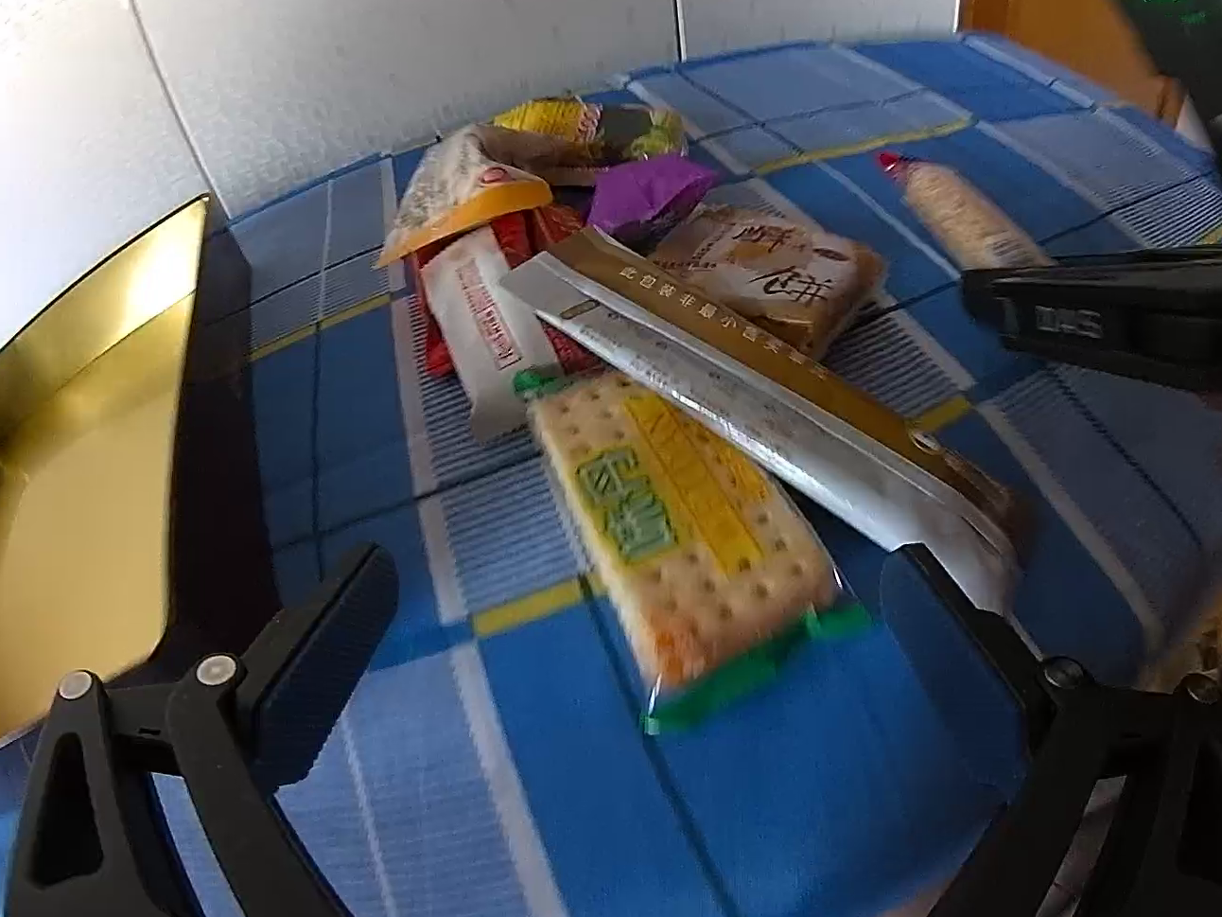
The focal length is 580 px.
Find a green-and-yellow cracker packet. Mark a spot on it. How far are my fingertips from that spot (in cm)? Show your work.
Where the fingertips would meet: pixel (636, 524), depth ≈ 13.1 cm
Green-and-yellow cracker packet: pixel (690, 520), depth ≈ 13.8 cm
Forward = object depth - fingertip depth = 13.8 - 13.1 = 0.7 cm
Right of the fingertips ≈ 1.3 cm
Down from the fingertips ≈ 0.1 cm
Straight-line distance = √(forward² + right² + down²) = √(0.7² + 1.3² + 0.1²) = 1.5 cm
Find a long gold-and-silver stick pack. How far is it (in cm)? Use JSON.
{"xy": [738, 396], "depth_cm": 15.0}
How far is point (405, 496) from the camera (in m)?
0.172
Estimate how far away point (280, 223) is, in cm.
31.1
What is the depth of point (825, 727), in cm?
11.4
